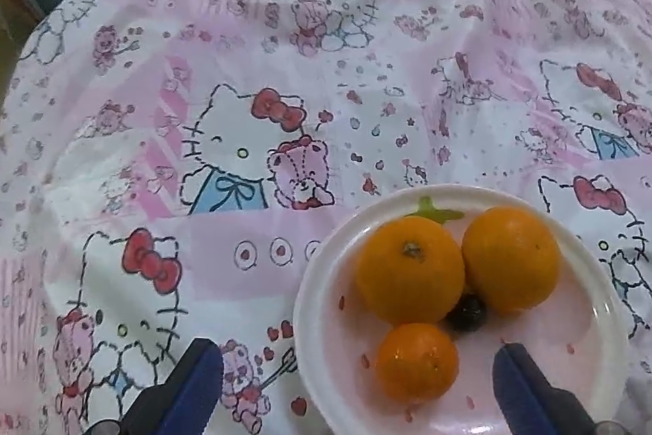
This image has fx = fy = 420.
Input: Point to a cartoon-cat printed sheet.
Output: (422,74)
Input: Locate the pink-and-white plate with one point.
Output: (611,345)
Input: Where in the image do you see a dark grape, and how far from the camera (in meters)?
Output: (467,312), 0.23 meters
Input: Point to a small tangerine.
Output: (417,362)
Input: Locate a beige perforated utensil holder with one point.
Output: I can't answer that: there isn't a beige perforated utensil holder in the photo.
